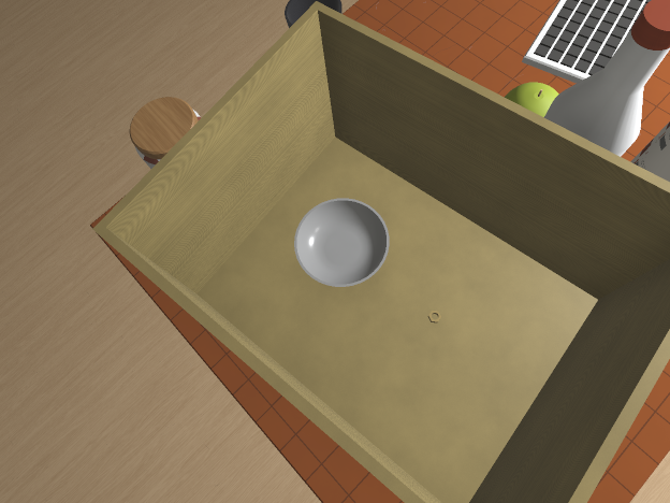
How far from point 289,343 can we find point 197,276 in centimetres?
13.7

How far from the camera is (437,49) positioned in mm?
694

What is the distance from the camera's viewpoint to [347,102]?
0.557 m

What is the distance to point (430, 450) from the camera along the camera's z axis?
1.672 feet

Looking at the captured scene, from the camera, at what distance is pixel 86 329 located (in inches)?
62.41

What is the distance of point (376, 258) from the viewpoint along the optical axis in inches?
22.58

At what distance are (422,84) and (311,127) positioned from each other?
179 millimetres

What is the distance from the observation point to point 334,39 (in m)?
0.471

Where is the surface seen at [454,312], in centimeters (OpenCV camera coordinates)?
(14.0, 7.0, 55.8)

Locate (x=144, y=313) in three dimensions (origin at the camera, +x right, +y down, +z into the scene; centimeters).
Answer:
(-65.0, 20.9, 158.8)

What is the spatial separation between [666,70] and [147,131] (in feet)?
2.233

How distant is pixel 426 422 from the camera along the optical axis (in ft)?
1.704

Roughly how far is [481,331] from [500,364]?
41 millimetres

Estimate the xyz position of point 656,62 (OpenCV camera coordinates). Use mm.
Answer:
(228, -134, 339)

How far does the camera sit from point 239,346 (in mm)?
344

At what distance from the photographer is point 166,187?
1.384 ft
